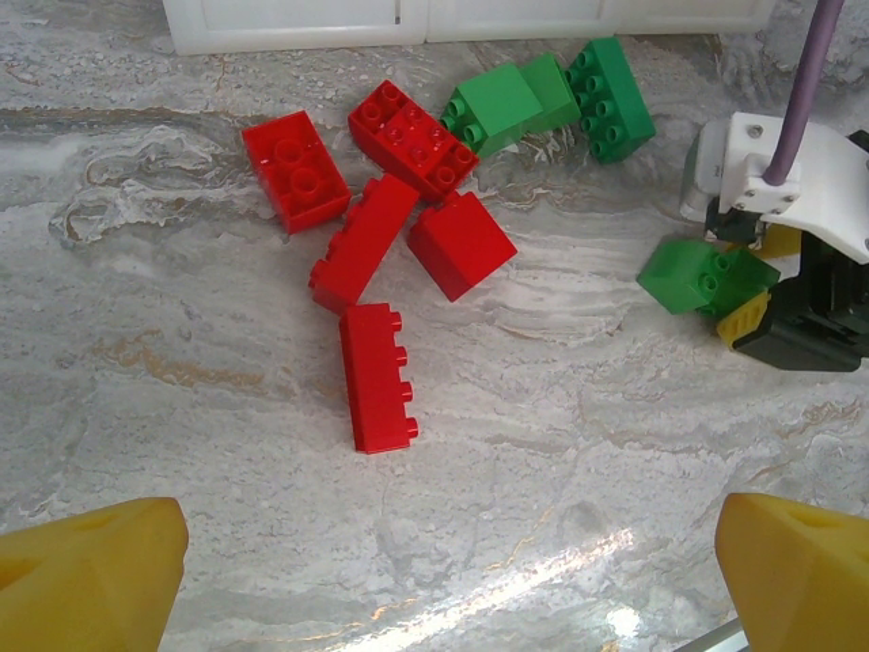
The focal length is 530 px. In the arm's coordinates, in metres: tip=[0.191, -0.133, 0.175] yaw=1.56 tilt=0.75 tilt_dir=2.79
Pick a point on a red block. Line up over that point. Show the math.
Red block: at (300, 177)
Going straight down, the gripper lands at: (344, 487)
Gap right in the image ≈ -0.029 m
Gap up in the image ≈ 0.139 m
Image right, in the arm's axes = (cos(yaw), sin(yaw)) = (cos(1.56), sin(1.56)) = (0.011, 1.000)
Image up, in the arm's axes = (-sin(yaw), cos(yaw)) = (-1.000, 0.011)
Move = gap right × image right + gap up × image up = -0.029 × (0.011, 1.000) + 0.139 × (-1.000, 0.011) = (-0.139, -0.027) m
New position = tip + move = (0.191, -0.133) + (-0.139, -0.027) = (0.052, -0.160) m
Distance to move = √((-0.139)² + (-0.027)²) = 0.142 m
Already lined up (within 0.02 m)? 0.142 ≥ 0.02, so no
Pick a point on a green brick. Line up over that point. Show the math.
Green brick: at (617, 122)
Going straight down, the gripper lands at: (344, 487)
Gap right in the image ≈ 0.141 m
Gap up in the image ≈ 0.198 m
Image right, in the arm's axes = (cos(yaw), sin(yaw)) = (cos(1.56), sin(1.56)) = (0.011, 1.000)
Image up, in the arm's axes = (-sin(yaw), cos(yaw)) = (-1.000, 0.011)
Move = gap right × image right + gap up × image up = 0.141 × (0.011, 1.000) + 0.198 × (-1.000, 0.011) = (-0.196, 0.143) m
New position = tip + move = (0.191, -0.133) + (-0.196, 0.143) = (-0.005, 0.010) m
Distance to move = √((-0.196)² + 0.143²) = 0.243 m
Already lined up (within 0.02 m)? 0.243 ≥ 0.02, so no
